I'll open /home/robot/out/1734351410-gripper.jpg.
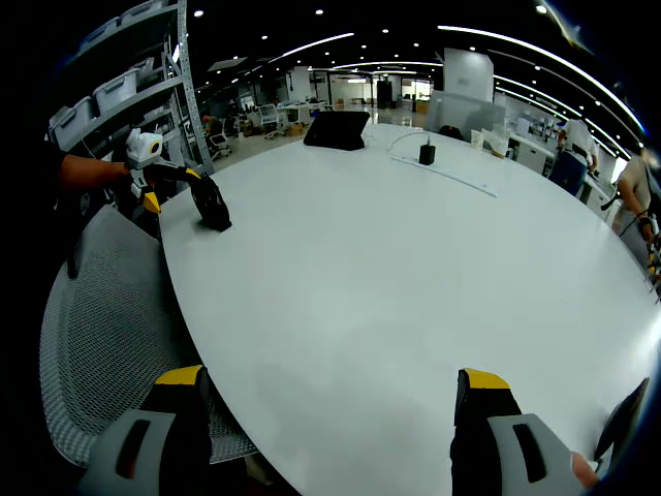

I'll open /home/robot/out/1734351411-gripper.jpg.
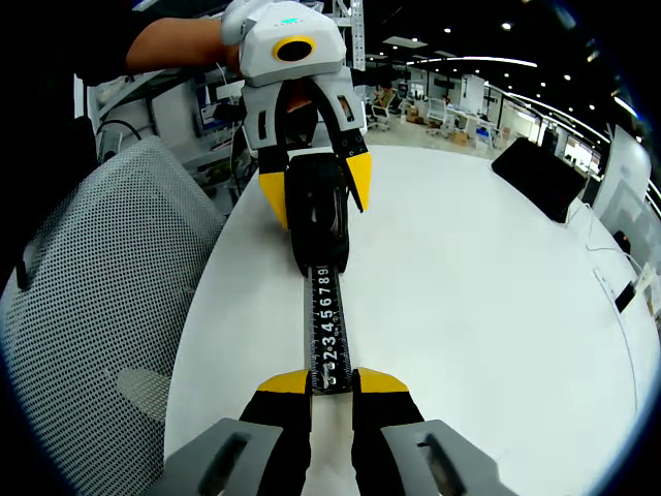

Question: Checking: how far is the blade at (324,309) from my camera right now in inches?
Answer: roughly 5.8in

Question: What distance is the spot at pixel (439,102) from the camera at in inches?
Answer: roughly 109.6in

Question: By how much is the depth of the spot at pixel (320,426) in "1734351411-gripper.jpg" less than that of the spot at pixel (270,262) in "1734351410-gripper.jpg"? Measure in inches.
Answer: 6.6in

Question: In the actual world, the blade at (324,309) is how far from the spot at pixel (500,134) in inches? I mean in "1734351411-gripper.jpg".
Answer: roughly 187.0in

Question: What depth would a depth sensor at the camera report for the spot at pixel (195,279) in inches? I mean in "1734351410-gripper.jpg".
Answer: roughly 10.2in

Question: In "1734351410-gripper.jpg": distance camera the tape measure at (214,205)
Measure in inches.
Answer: roughly 12.9in

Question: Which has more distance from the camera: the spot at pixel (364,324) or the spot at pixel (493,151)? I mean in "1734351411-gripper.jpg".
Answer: the spot at pixel (493,151)

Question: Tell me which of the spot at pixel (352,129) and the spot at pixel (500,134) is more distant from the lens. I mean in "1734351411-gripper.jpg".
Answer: the spot at pixel (500,134)

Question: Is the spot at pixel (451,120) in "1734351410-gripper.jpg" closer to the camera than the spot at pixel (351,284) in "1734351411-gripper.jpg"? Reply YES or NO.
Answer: NO

